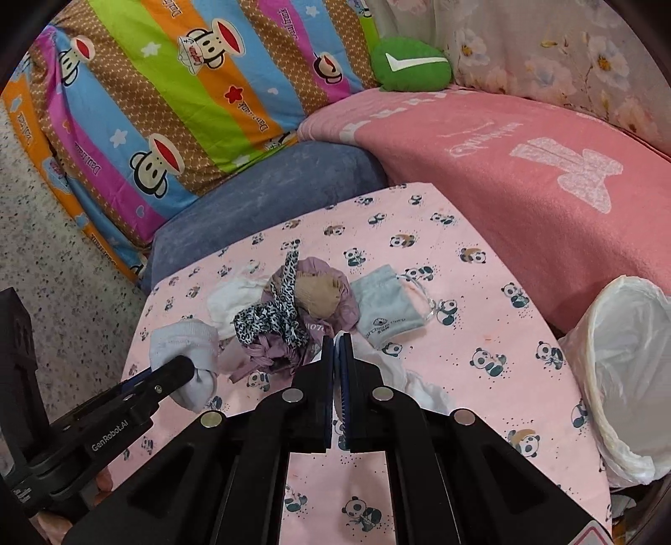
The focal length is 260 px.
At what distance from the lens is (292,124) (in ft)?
2.803

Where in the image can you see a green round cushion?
(409,63)

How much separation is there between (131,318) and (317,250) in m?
0.713

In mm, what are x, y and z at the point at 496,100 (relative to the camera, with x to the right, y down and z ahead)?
(529, -604, 581)

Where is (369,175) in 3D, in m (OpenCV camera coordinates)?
(0.091, -0.296, 0.678)

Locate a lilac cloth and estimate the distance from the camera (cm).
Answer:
[349, 305], 25.8 cm

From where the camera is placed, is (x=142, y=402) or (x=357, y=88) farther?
(x=357, y=88)

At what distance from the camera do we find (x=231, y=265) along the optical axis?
440 mm

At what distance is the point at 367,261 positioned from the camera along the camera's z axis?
1.116ft

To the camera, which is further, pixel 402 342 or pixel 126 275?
pixel 126 275

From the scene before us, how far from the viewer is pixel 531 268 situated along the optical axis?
1.136ft

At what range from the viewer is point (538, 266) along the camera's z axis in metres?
0.330

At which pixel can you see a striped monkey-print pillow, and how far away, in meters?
[167,97], 0.515 meters

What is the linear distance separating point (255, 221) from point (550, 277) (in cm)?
61.7

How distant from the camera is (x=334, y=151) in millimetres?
685

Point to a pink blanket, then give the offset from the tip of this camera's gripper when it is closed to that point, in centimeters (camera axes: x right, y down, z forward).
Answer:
[524,176], offset (28.5, -19.8, 16.7)

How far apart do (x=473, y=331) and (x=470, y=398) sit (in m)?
0.069

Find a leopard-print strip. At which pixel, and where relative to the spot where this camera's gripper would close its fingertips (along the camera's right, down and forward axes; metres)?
[272, 315], offset (-0.062, -0.005, 0.113)

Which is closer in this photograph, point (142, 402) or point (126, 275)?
point (142, 402)

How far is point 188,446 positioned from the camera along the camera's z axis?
53 mm

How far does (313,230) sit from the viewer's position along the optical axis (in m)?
0.424

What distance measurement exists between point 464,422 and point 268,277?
350mm
